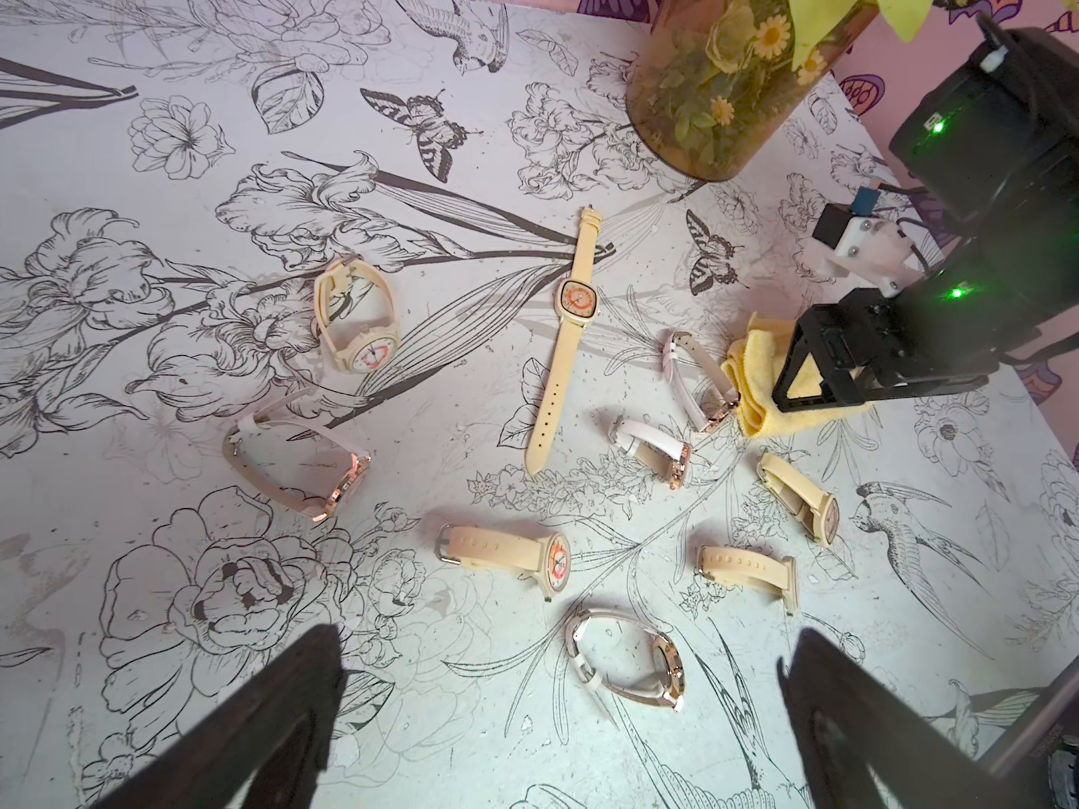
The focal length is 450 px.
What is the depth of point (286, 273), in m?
0.287
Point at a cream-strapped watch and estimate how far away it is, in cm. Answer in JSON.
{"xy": [576, 296], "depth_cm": 34.6}
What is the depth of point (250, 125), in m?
0.315
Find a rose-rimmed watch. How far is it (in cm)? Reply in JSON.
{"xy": [639, 442], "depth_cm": 31.4}
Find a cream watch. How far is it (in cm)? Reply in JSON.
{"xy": [810, 503], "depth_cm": 32.8}
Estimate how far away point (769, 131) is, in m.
0.419
